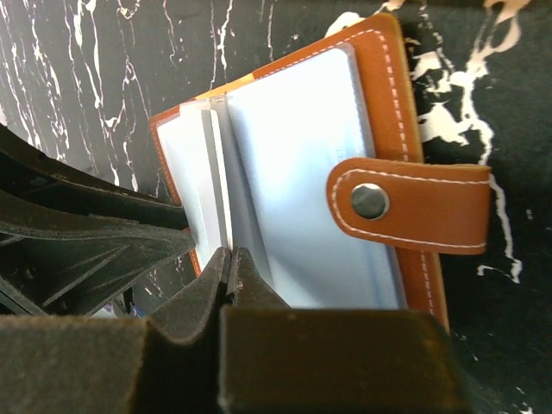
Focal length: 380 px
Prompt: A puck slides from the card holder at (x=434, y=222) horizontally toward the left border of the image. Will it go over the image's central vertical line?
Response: Yes

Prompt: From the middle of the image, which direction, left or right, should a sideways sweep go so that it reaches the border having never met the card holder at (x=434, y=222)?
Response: Left

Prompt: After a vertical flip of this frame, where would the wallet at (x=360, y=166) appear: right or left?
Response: Right

